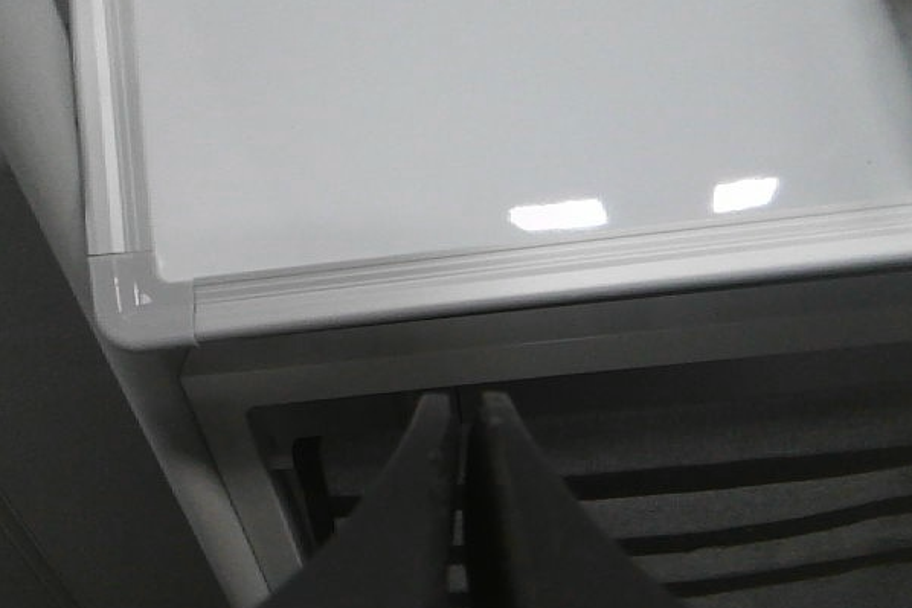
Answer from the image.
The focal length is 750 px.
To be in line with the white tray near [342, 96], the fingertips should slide 4 cm left.
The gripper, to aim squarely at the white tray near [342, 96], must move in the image up.
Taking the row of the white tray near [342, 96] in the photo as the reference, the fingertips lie below it.
